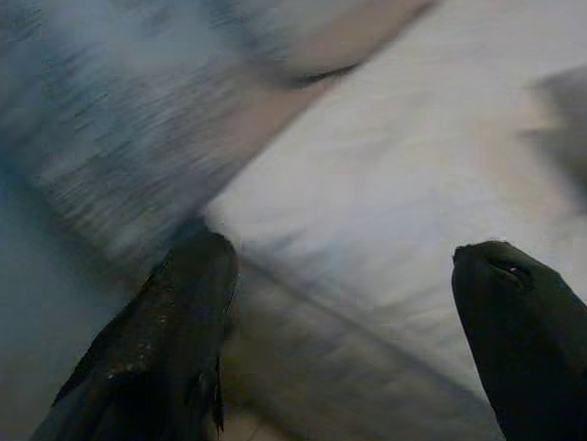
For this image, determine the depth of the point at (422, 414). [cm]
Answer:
Roughly 38.4 cm
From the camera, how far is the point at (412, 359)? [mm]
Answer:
Roughly 358 mm
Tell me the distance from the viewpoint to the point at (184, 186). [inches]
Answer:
Roughly 19.1 in
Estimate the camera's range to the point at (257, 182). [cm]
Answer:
Roughly 48.6 cm
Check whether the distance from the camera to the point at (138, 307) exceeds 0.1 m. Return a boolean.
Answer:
False
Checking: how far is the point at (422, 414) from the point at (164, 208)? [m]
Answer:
Roughly 0.338 m
